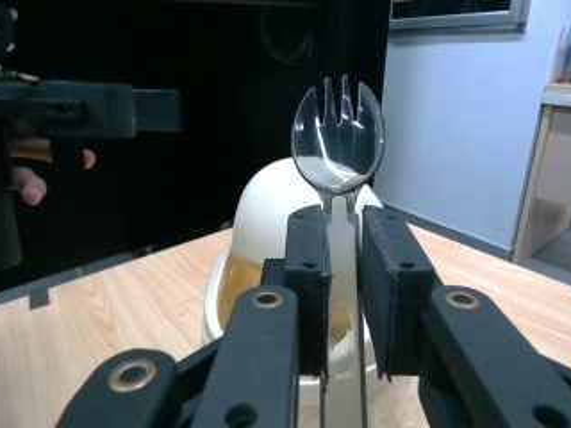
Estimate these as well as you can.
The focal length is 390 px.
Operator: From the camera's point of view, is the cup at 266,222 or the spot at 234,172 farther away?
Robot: The spot at 234,172 is farther.
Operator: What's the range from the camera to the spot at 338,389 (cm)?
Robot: It's roughly 7.4 centimetres from the lens.
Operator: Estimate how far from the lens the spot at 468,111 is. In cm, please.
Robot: Roughly 153.6 centimetres from the viewpoint.
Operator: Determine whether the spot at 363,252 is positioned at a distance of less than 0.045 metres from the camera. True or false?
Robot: false
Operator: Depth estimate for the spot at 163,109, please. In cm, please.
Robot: 23.4 centimetres, roughly.
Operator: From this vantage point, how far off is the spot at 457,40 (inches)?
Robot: Somewhere near 58.8 inches.
